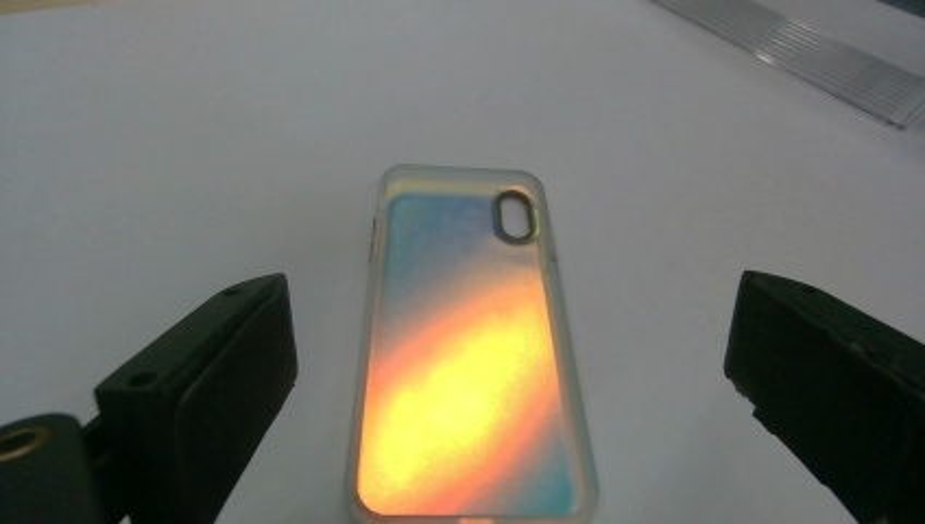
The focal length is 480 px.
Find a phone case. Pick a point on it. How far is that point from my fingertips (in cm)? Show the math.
Where the fingertips would meet: at (503, 293), depth ≈ 11.4 cm
Phone case: at (472, 350), depth ≈ 17.5 cm
Forward = object depth - fingertip depth = 17.5 - 11.4 = 6.1 cm
Right of the fingertips ≈ -0.6 cm
Down from the fingertips ≈ 2.5 cm
Straight-line distance = sqrt(forward^2 + right^2 + down^2) = sqrt(6.1^2 + (-0.6)^2 + 2.5^2) = 6.6 cm
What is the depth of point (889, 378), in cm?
6.0
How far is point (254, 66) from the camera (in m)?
0.27
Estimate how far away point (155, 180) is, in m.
0.21
